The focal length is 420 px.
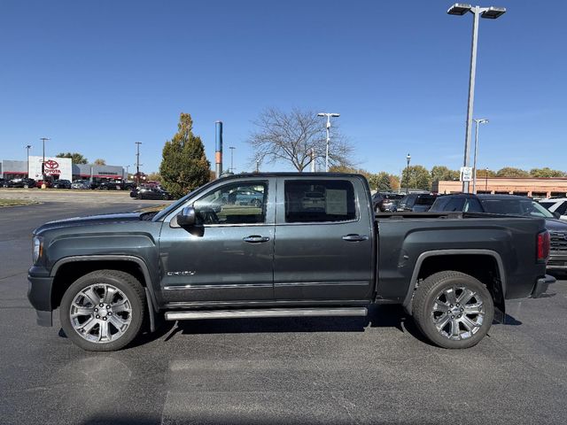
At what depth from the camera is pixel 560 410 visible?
334 cm

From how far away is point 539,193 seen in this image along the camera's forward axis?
62.7 metres

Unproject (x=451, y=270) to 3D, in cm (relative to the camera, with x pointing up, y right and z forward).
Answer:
(-67, 194, 487)

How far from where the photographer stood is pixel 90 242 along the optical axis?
14.2 feet

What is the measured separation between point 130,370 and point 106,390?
0.41 metres

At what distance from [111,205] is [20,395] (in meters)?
30.9

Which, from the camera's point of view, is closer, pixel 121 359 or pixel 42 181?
pixel 121 359

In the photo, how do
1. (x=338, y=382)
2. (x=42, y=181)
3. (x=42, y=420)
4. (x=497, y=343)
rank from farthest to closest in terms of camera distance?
1. (x=42, y=181)
2. (x=497, y=343)
3. (x=338, y=382)
4. (x=42, y=420)

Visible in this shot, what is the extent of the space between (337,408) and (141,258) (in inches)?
94.3

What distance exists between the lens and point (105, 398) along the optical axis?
350cm

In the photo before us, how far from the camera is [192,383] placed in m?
3.78

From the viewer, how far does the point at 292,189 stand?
4633mm

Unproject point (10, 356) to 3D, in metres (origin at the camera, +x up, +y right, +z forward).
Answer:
(-1.48, -2.81, 4.33)

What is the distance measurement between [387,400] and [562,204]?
1060cm

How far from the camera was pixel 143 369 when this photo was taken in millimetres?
4062

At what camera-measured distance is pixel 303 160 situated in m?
25.2

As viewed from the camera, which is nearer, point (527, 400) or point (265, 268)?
point (527, 400)

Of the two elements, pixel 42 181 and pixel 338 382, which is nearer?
pixel 338 382

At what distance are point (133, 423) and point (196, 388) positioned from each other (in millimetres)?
659

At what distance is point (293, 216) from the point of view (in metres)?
4.54

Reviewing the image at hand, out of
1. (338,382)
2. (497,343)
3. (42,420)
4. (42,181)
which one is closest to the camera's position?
(42,420)

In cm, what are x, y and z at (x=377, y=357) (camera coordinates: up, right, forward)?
(-151, 99, 439)

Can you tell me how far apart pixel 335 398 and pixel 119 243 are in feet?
8.50
